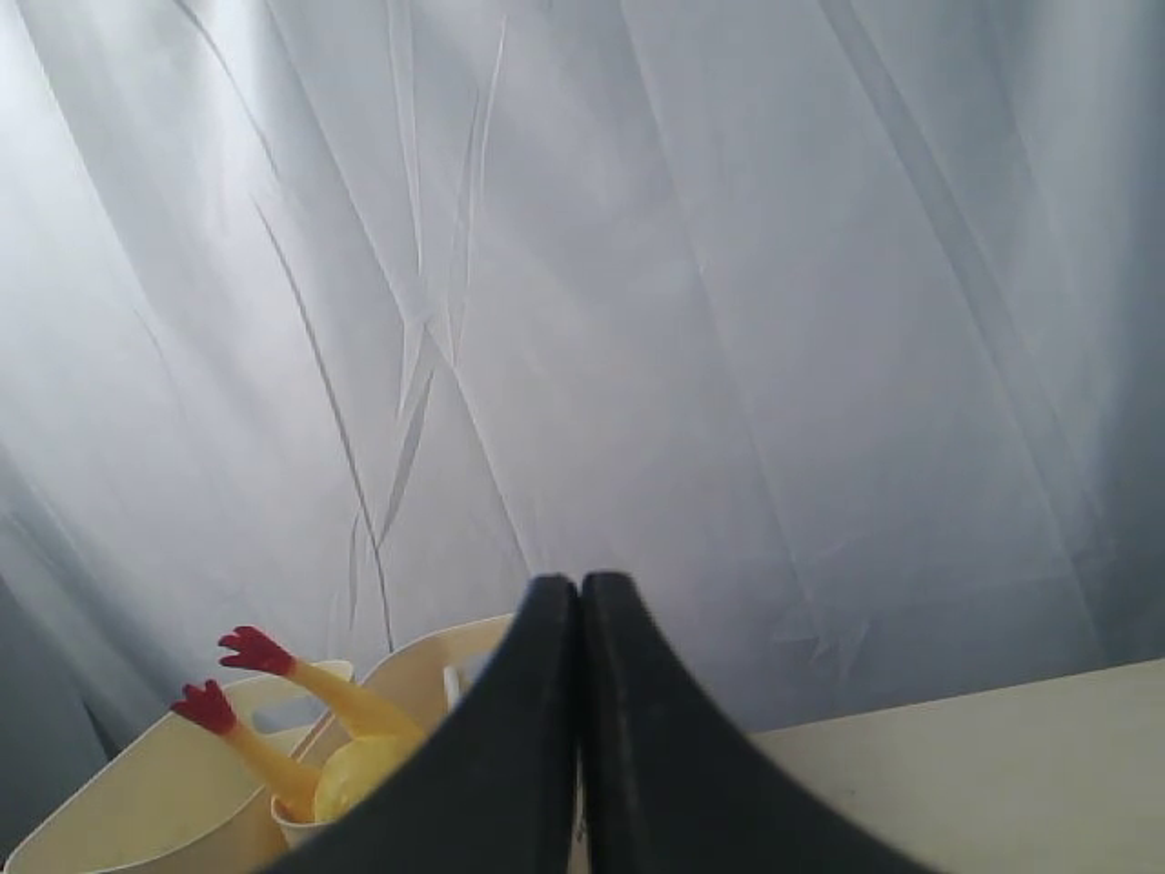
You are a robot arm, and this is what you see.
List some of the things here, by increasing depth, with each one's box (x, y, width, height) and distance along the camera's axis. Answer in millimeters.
1. yellow rubber chicken: [171, 626, 253, 197]; 552 mm
2. beige plastic bin: [4, 676, 320, 198]; 712 mm
3. beige plastic bin: [269, 615, 243, 232]; 722 mm

